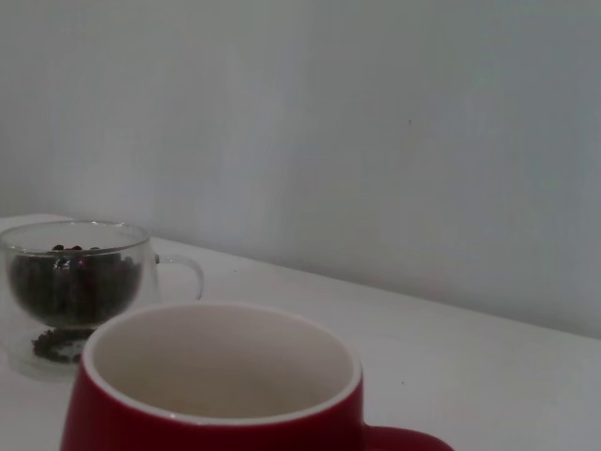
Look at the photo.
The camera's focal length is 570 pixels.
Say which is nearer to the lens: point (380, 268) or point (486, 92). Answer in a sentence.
It looks like point (486, 92) is nearer.
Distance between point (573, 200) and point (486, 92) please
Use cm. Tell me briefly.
Roughly 10.6 centimeters in a straight line.
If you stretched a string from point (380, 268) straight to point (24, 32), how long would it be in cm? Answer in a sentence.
The distance is about 48.2 centimeters.
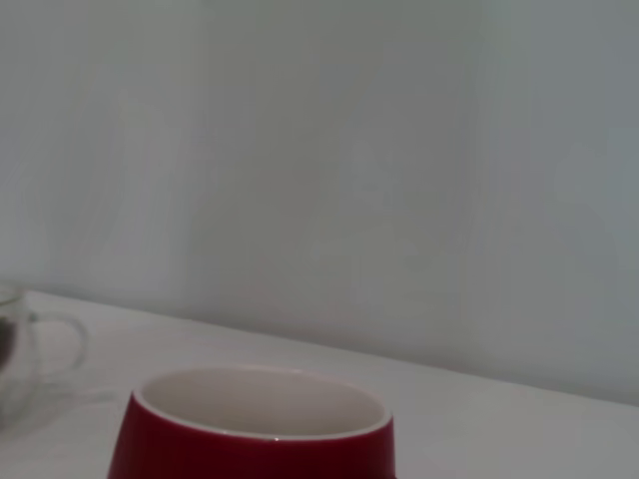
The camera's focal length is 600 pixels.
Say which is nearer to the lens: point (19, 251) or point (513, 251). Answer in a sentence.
It looks like point (513, 251) is nearer.
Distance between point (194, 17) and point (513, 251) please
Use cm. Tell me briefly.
Roughly 32.5 centimeters in a straight line.
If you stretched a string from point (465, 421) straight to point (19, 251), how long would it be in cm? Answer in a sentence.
The distance is about 47.4 centimeters.
